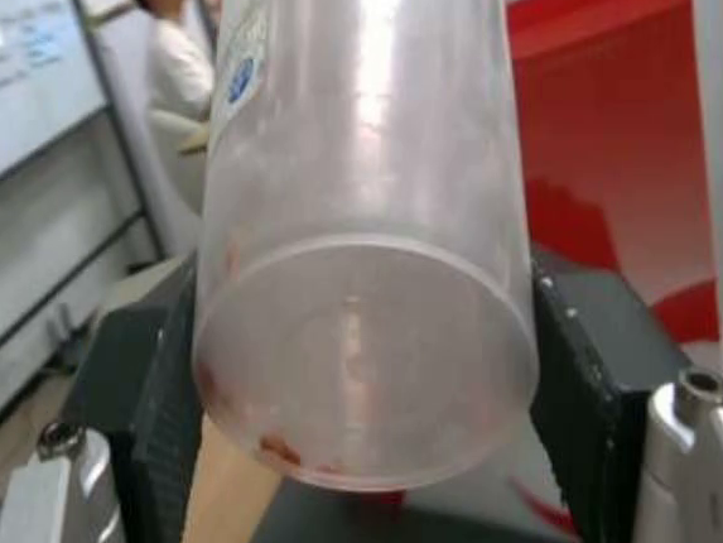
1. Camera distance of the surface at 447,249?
0.086 meters
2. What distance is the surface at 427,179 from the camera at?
0.089 meters
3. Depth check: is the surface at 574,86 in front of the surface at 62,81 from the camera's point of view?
yes
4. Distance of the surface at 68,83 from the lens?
2.766 meters
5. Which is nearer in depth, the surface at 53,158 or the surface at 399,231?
the surface at 399,231
